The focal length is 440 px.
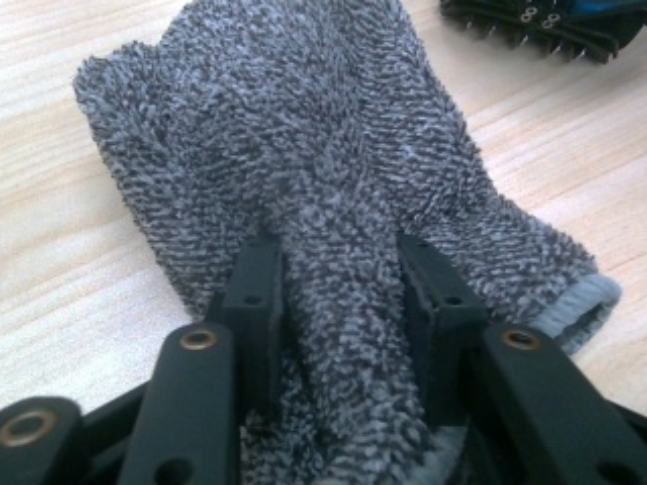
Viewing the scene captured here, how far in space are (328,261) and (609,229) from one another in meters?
0.096

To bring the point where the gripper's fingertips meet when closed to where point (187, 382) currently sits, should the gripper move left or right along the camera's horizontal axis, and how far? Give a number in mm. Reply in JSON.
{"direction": "left", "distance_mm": 20}

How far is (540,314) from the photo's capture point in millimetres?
90

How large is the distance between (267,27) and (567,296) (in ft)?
0.275

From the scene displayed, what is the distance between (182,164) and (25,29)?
0.123 meters

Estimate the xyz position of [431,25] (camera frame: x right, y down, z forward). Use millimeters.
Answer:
(39, -80, 164)

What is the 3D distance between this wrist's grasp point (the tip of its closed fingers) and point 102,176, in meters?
0.077

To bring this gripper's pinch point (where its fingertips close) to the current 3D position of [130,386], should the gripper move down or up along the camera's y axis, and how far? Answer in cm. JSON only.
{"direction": "down", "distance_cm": 2.9}

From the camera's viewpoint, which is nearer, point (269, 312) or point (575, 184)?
point (269, 312)

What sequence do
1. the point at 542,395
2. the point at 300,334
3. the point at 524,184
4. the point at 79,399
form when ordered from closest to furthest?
the point at 542,395, the point at 300,334, the point at 79,399, the point at 524,184

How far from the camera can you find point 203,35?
94 mm

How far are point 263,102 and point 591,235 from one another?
102mm

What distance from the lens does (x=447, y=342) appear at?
0.237ft

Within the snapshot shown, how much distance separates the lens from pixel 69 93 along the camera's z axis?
14.2 centimetres

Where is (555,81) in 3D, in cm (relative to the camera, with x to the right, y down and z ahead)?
(7.9, -5.5, 15.5)

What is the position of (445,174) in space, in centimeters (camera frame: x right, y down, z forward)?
(2.6, -1.5, 9.6)

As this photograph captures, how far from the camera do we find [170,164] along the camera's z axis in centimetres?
8.6

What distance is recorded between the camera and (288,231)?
0.279 feet

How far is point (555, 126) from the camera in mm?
147

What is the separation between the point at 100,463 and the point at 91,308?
0.067 m

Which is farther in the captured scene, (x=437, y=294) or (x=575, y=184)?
(x=575, y=184)

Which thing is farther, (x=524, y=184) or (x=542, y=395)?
(x=524, y=184)

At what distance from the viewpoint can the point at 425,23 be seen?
16.4 cm

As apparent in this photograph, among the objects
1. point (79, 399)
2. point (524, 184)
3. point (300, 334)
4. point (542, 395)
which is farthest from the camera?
point (524, 184)

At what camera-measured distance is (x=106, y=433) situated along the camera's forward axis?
0.059 meters

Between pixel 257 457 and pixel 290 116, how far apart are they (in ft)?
0.212

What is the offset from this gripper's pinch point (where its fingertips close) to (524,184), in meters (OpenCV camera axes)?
(0.059, -0.025, 0.023)
